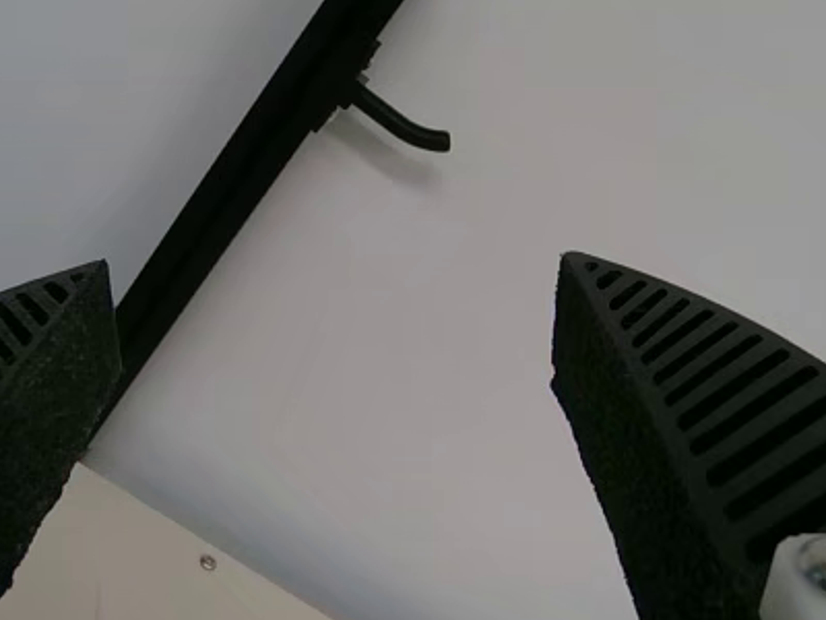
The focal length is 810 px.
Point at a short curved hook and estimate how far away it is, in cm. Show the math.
Pixel: (401, 127)
Opposite edges: (350, 90), (447, 150)
Apparent size = √((447 - 350)² + (150 - 90)²) = 114 px
Real size ≈ 7.5 cm
Depth = focal length × real size / apparent size = 810 × 7.5 / 114 = 53.3 cm
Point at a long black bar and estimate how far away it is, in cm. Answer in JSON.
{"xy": [248, 166], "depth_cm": 53.5}
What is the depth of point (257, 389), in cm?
64.0
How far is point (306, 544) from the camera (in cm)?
68.5
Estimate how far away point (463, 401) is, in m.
0.635
